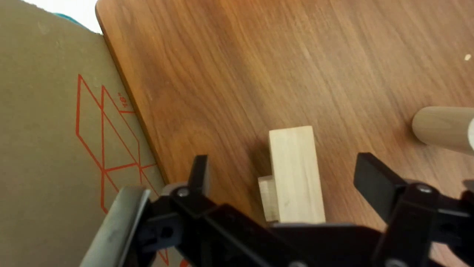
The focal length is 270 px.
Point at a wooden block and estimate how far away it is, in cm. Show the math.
Pixel: (291, 141)
Edges: (274, 179), (318, 173)
Size in the image = √((318 − 274)² + (179 − 173)²) = 44 px
Physical size ≈ 3.0 cm
Depth = focal length × physical size ÷ size in the image = 270 × 3.0 ÷ 44 = 18.4 cm
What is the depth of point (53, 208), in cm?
13.6
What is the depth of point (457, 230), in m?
0.11
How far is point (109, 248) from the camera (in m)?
0.08
